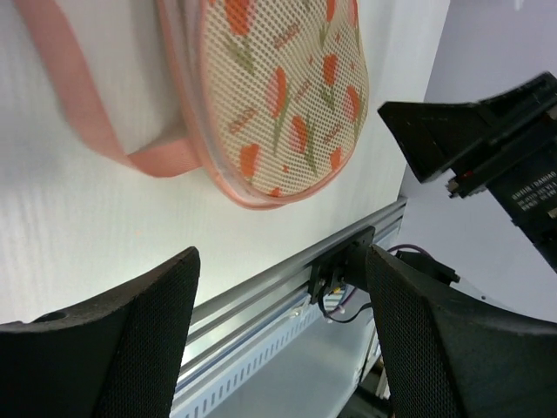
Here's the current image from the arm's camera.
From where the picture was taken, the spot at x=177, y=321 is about one hundred eighteen millimetres away.
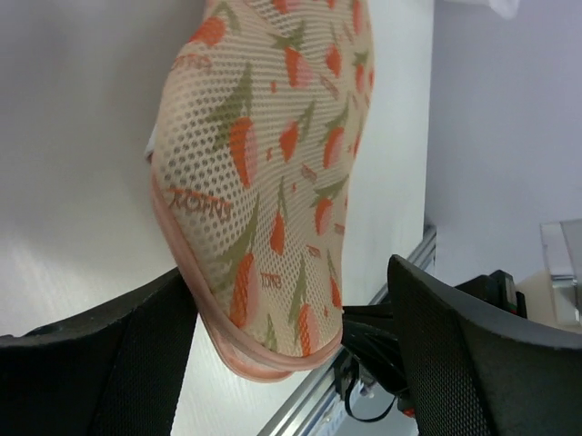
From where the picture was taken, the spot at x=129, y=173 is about one hundred ninety-three millimetres away.
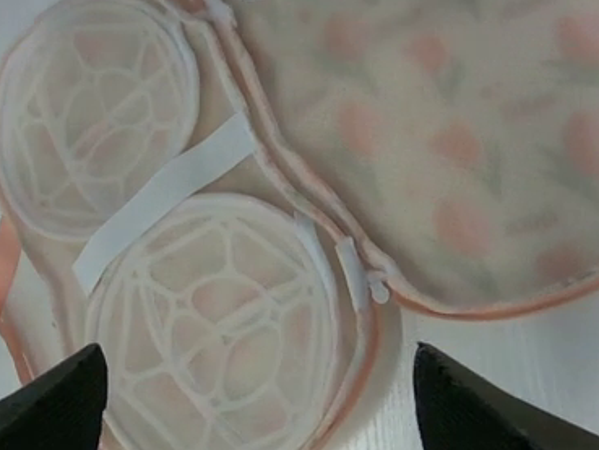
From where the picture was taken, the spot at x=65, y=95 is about four hundred fourteen millimetres away.
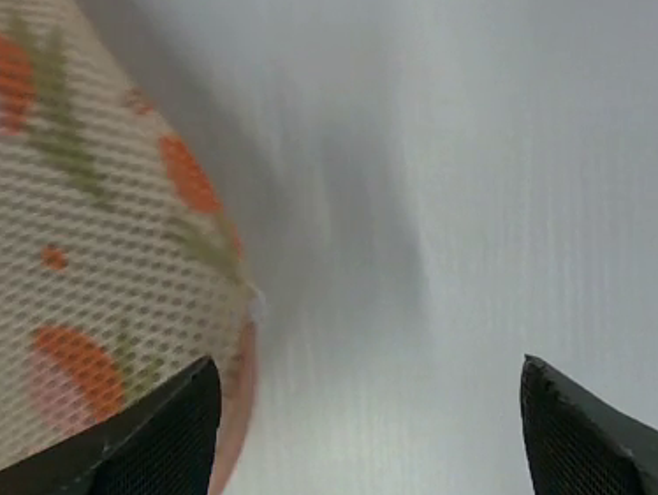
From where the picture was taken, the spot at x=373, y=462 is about two hundred twenty-seven millimetres away.
